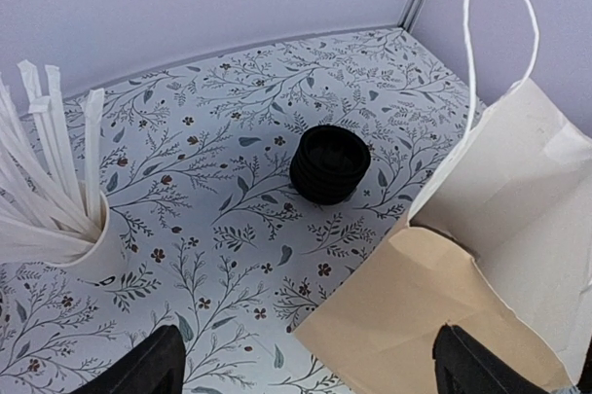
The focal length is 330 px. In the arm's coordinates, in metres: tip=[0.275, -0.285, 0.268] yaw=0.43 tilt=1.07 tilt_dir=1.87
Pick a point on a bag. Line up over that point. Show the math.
Bag: at (497, 252)
Going straight down, the gripper lands at: (254, 370)
Gap right in the image ≈ 0.248 m
Gap up in the image ≈ 0.107 m
Image right, in the arm's axes = (cos(yaw), sin(yaw)) = (cos(0.43), sin(0.43)) = (0.909, 0.417)
Image up, in the arm's axes = (-sin(yaw), cos(yaw)) = (-0.417, 0.909)
Move = gap right · image right + gap up · image up = 0.248 · (0.909, 0.417) + 0.107 · (-0.417, 0.909) = (0.181, 0.201) m
New position = tip + move = (0.275, -0.285) + (0.181, 0.201) = (0.456, -0.084) m
Length of the move = √(0.181² + 0.201²) = 0.270 m
Lined up before the move (within 0.02 m)? 0.270 ≥ 0.02, so no
